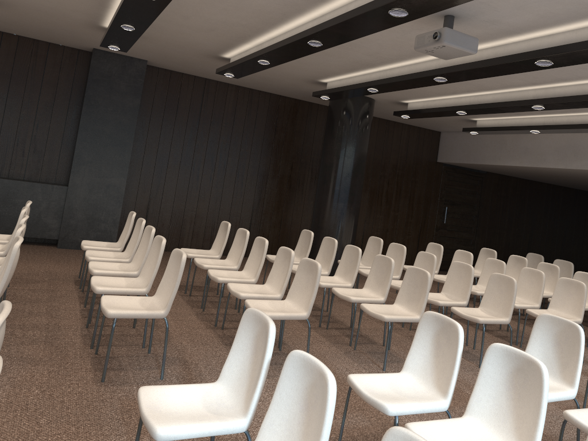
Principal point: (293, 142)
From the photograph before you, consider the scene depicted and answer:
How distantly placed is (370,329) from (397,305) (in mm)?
898

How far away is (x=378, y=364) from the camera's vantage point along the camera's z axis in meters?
4.71

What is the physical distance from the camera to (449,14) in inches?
167

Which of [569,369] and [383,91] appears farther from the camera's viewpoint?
[383,91]

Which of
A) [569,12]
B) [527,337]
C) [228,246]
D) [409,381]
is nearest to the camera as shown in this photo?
[409,381]

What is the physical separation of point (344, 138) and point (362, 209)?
8.84 ft

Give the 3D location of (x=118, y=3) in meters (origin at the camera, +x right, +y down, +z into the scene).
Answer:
(-1.87, -1.48, 5.34)

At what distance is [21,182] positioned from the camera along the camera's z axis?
753 cm

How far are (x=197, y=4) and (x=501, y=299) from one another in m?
4.49

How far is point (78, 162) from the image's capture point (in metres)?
7.84

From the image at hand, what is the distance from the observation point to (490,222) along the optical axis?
12.2 metres

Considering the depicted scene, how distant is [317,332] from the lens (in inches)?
214

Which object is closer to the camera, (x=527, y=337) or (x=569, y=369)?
(x=569, y=369)

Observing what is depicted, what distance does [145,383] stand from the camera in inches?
141

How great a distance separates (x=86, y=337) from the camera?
4.27 m

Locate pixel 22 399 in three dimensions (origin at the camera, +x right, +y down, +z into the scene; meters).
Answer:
(-1.68, 1.59, 3.10)

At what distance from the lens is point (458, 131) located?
36.2ft

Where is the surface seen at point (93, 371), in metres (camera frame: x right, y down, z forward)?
(-1.45, 1.66, 3.65)

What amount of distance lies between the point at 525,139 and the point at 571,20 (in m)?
5.96

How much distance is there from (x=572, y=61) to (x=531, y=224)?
977cm

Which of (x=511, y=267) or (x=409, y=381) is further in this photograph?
(x=511, y=267)

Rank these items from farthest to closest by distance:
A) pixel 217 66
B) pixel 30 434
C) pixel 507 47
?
1. pixel 217 66
2. pixel 507 47
3. pixel 30 434

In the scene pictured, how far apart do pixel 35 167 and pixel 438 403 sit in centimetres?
714
